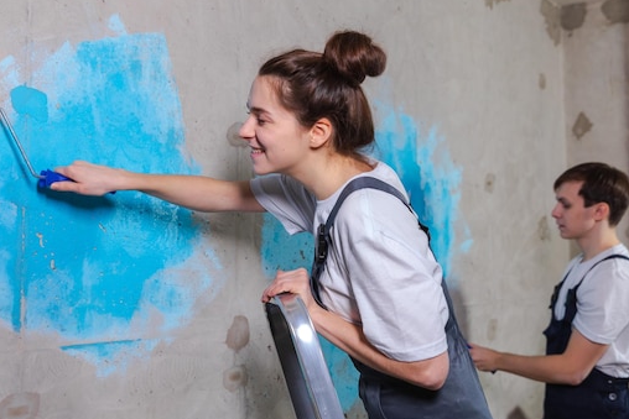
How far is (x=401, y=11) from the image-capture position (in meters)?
2.42

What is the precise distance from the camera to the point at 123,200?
1475 mm

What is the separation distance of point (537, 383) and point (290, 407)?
6.06ft

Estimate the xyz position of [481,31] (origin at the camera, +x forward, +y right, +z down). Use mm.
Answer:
(2916, 718, -770)

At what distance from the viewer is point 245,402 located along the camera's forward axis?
1.73 metres

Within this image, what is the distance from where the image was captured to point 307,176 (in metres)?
1.35

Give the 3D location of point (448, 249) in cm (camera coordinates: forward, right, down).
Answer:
(262, 52, 15)

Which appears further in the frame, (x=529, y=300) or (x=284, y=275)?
(x=529, y=300)

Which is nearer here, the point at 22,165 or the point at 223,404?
the point at 22,165

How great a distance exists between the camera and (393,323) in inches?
46.6

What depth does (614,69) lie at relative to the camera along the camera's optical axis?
11.6 feet

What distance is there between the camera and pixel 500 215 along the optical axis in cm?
303

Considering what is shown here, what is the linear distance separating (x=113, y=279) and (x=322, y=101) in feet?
1.95

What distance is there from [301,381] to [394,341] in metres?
0.18

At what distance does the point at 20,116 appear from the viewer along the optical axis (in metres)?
1.28

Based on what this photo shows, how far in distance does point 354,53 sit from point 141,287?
699 millimetres

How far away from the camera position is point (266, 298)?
46.4 inches

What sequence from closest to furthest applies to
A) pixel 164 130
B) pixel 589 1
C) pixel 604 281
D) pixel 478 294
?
pixel 164 130
pixel 604 281
pixel 478 294
pixel 589 1

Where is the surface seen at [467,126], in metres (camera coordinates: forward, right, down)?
(2.80, 0.63, -0.34)

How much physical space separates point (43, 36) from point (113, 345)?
26.0 inches

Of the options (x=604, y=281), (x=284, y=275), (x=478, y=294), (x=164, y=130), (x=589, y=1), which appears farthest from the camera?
(x=589, y=1)

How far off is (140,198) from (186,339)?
0.35 m

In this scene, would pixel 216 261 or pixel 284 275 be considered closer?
pixel 284 275
